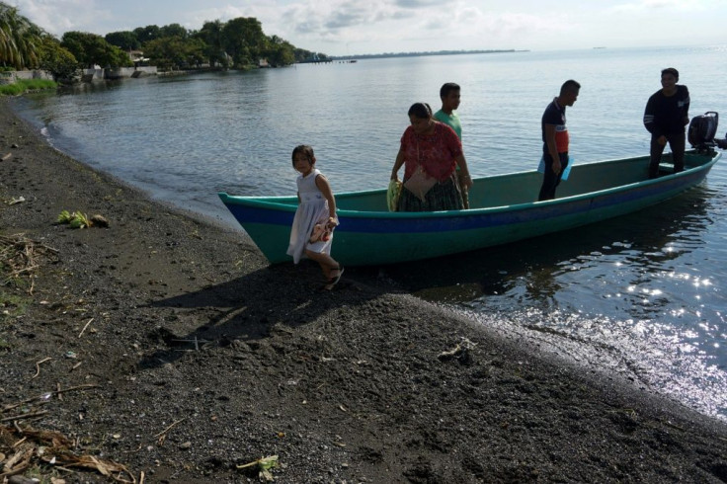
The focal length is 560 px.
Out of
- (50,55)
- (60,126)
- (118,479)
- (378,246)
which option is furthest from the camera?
(50,55)

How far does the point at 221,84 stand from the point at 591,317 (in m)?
70.9

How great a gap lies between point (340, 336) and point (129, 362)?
6.16 ft

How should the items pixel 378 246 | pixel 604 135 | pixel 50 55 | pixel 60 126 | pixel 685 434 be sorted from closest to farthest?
pixel 685 434, pixel 378 246, pixel 604 135, pixel 60 126, pixel 50 55

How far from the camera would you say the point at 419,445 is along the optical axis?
12.6 ft

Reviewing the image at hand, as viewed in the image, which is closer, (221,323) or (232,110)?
(221,323)

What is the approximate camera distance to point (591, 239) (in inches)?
360

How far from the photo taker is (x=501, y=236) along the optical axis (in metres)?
8.31

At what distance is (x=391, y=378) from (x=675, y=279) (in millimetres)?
4968

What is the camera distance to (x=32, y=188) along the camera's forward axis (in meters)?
11.6

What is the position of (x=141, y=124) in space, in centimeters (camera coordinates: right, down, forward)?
(-1123, -593, 2828)

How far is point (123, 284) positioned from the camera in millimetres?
6391

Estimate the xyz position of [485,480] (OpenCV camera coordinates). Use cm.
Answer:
(77, 151, 353)

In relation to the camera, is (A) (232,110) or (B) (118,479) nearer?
(B) (118,479)

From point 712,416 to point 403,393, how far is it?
2.57 meters

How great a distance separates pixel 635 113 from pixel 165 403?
27733 millimetres

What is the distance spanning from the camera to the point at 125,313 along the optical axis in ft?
18.2

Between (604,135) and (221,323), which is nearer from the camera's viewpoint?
(221,323)

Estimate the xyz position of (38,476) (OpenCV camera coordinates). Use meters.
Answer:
(-1.76, 1.27, 3.02)

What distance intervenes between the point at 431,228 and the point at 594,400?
3340 millimetres

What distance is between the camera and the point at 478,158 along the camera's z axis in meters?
18.1

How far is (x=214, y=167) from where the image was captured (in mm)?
17156

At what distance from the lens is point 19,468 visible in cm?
302
